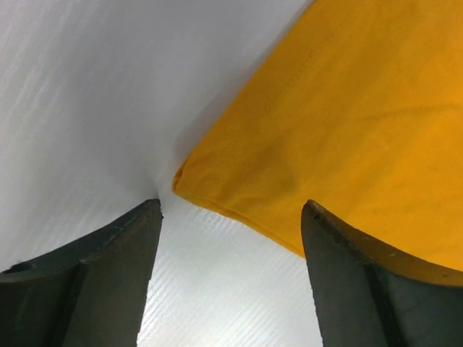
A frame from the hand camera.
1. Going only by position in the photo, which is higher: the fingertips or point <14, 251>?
the fingertips
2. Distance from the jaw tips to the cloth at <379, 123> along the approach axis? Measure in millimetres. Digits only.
32
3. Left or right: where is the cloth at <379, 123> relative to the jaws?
right
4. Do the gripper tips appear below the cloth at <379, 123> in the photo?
yes
